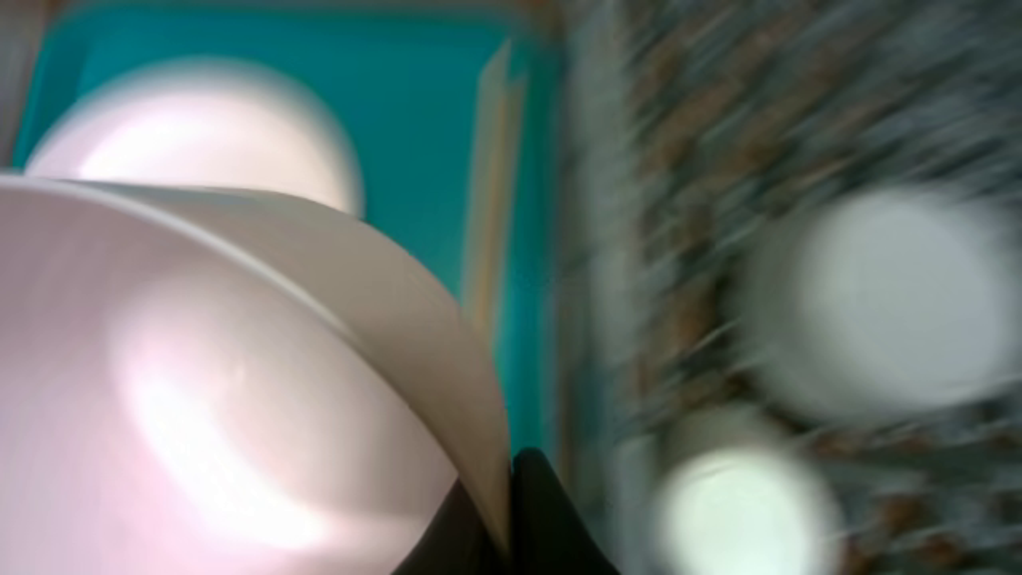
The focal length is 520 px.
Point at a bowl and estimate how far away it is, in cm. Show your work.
Position in the image: (887, 304)
Edges: (852, 194), (909, 416)
Apparent size = √((909 - 852)² + (416 - 194)²) = 229 px
Physical size ≈ 9.8 cm
Distance = focal length × physical size / apparent size = 520 × 9.8 / 229 = 22.3 cm
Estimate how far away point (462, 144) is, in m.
0.330
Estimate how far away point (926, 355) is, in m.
0.215
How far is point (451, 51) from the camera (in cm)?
34.3
